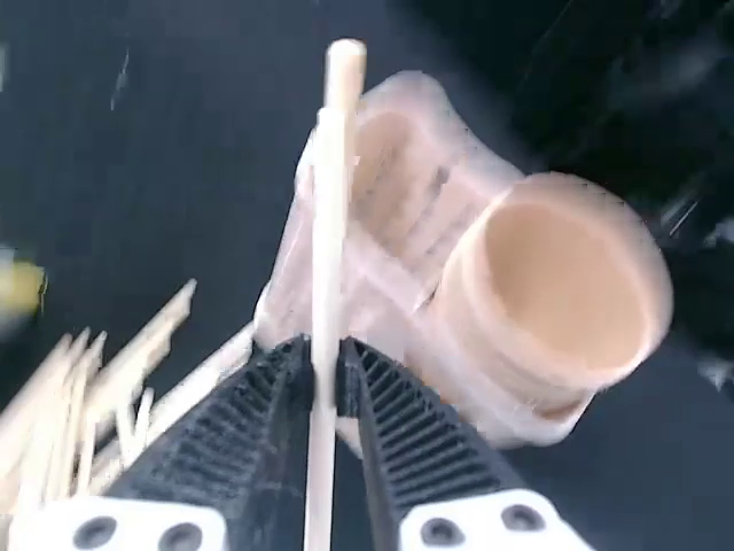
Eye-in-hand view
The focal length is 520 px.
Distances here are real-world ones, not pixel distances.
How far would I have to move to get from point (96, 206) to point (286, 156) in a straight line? Looks like 13.0 cm.
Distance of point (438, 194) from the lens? Estimated at 27.3 cm.
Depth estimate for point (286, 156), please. The depth is 38.2 cm.
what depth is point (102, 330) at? The depth is 30.3 cm.
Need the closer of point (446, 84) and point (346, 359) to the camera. That's point (346, 359).
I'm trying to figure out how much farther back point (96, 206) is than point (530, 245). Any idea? 10.0 cm farther.
